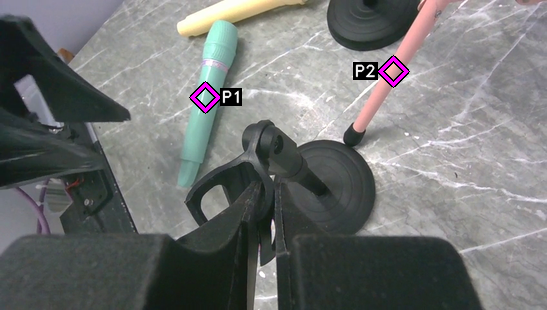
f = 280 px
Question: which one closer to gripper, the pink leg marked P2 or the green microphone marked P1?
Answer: The pink leg

